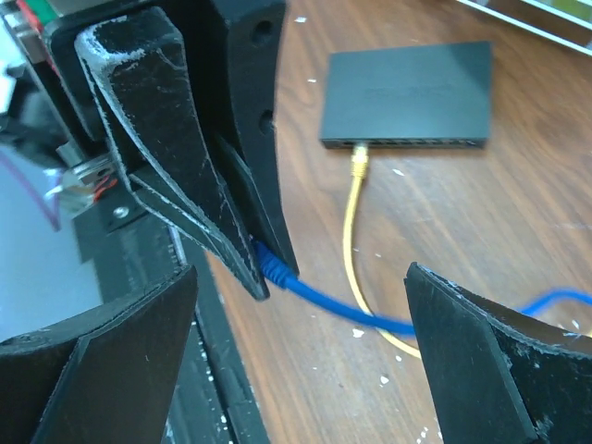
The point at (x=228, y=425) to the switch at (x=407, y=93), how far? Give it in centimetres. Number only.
37.4
